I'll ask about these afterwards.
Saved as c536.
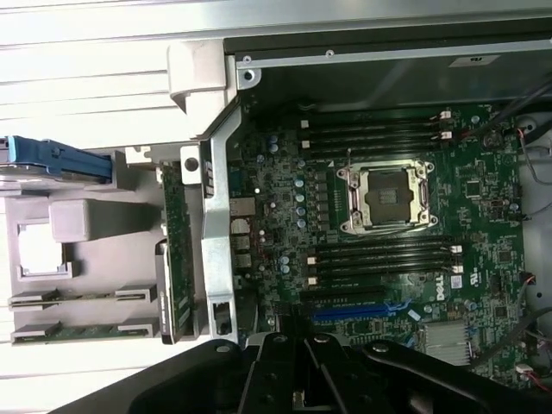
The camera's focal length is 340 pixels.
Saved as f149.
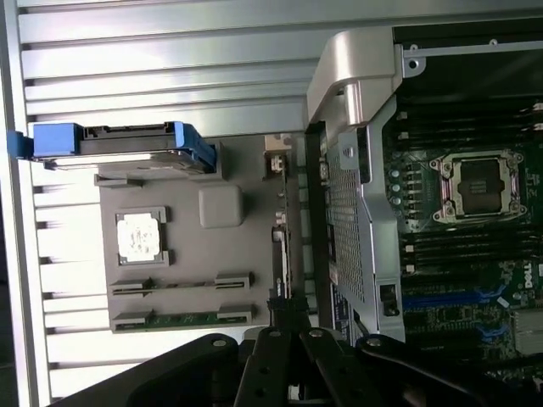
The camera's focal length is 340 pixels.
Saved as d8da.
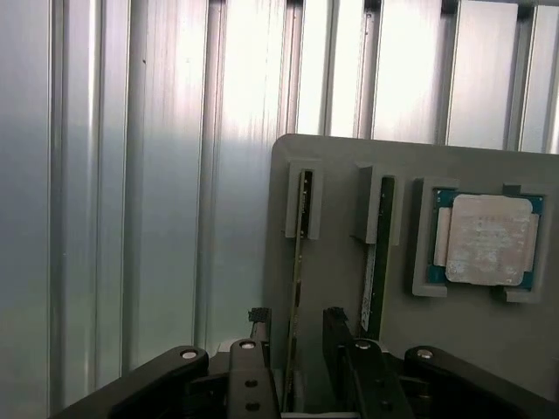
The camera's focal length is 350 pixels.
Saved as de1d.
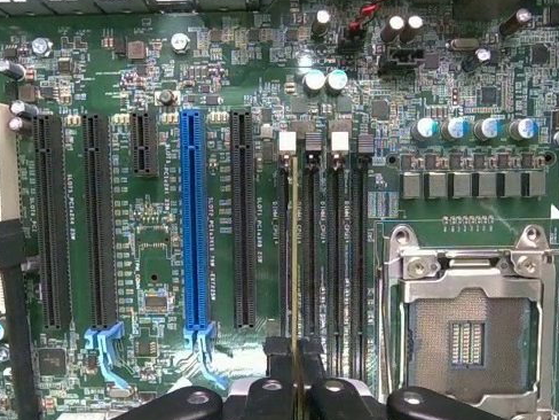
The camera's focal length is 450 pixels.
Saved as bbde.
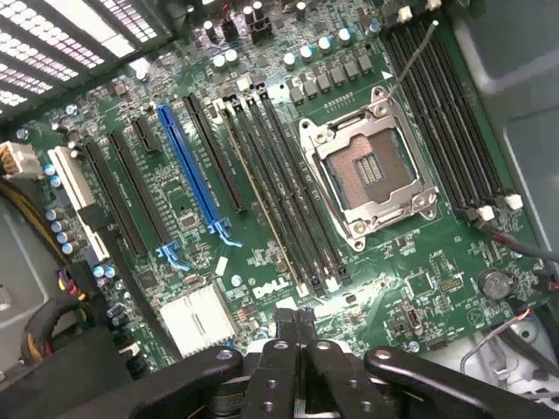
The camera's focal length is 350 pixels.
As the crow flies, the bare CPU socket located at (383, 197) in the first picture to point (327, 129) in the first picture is 4 in.
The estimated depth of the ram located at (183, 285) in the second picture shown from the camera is 14 in.
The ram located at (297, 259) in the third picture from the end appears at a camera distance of 6 in.
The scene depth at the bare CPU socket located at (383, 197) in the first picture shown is 14 in.
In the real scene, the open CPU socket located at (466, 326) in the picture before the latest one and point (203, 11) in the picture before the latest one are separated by 7 in, point to point.
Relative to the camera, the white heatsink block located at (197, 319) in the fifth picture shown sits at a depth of 10 in.
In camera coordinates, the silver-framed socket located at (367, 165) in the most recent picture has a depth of 10 in.
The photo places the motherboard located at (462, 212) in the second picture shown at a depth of 14 in.
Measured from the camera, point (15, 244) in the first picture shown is 14 in away.
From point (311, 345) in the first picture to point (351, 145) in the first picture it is 11 in.
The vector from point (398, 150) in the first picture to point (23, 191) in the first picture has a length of 15 in.
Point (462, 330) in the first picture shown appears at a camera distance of 14 in.
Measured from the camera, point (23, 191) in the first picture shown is 13 in away.
